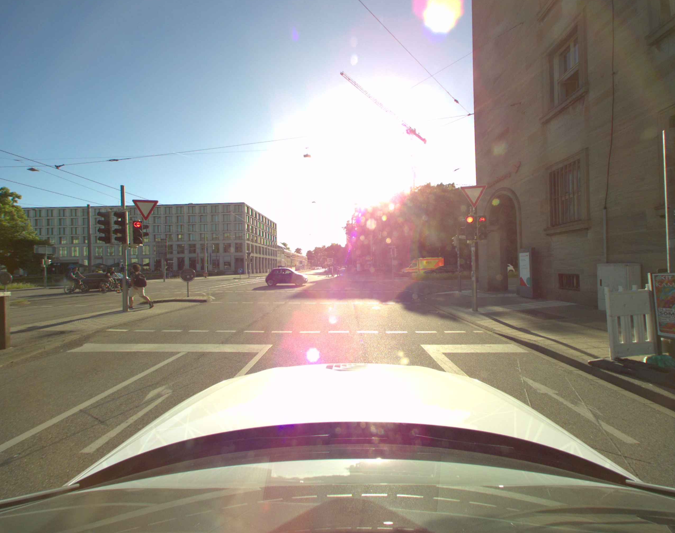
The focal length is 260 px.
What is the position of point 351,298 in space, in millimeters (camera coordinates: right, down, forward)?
(697, 1594, 12795)

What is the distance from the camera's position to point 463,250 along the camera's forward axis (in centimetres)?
3902

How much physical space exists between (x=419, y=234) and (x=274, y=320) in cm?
3822

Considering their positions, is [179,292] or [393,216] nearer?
[179,292]

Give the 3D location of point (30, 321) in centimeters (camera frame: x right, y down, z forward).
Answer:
(-986, 174, 851)

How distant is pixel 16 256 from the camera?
3903cm

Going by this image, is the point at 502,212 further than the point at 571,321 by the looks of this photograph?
Yes

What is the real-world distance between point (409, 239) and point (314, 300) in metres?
31.7

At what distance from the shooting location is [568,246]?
8.39m

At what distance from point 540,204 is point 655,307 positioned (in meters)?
7.47

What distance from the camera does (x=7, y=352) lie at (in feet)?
15.4

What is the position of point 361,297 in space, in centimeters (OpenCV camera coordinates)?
(127, 159, 1335)

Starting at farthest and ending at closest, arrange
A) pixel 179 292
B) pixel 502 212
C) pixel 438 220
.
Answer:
pixel 438 220, pixel 179 292, pixel 502 212

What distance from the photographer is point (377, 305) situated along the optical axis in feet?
34.6

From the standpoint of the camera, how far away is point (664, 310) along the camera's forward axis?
344cm

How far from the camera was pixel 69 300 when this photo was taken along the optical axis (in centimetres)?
1448

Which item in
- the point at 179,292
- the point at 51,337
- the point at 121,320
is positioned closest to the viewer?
the point at 51,337

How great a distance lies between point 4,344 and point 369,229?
44.1m

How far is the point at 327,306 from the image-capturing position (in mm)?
10494

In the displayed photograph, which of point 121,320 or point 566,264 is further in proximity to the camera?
point 566,264

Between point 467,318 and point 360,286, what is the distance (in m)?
12.5

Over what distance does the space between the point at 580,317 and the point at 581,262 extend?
250 cm

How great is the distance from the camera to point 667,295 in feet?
11.2
